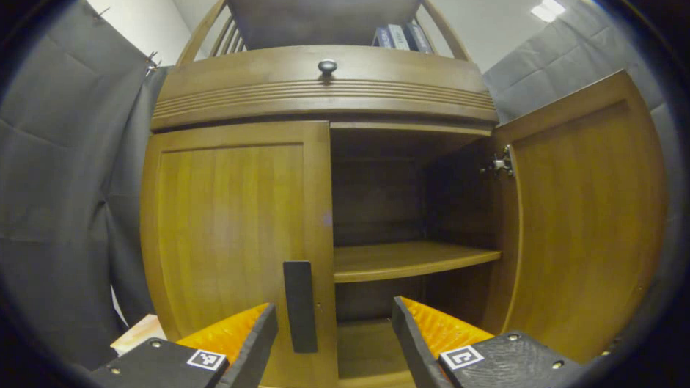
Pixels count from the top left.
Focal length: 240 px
Distance from camera: which is greater, the spot at pixel (410, 139) or the spot at pixel (331, 315)? Return JSON.
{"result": "spot at pixel (410, 139)"}
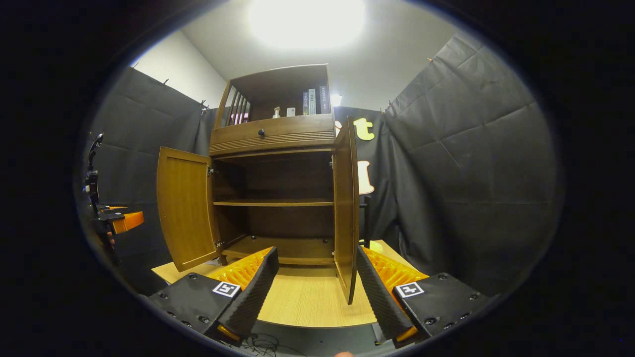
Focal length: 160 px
Distance from camera: which is greater, the shoe cabinet at (276, 193) or the spot at pixel (314, 127)? Return JSON.
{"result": "shoe cabinet at (276, 193)"}
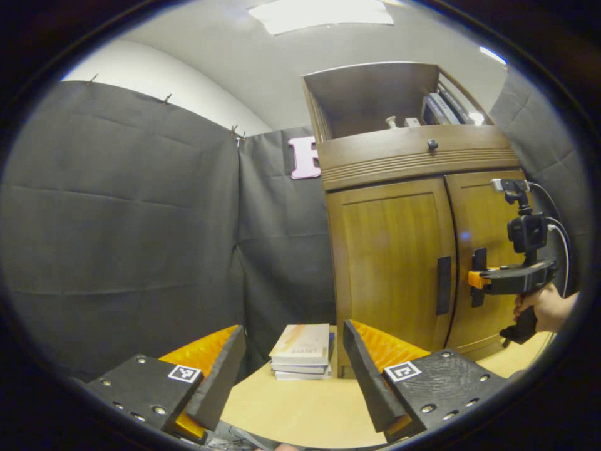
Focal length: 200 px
Distance from camera: which is greater, the spot at pixel (404, 362) or the spot at pixel (266, 307)? Return JSON.
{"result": "spot at pixel (266, 307)"}
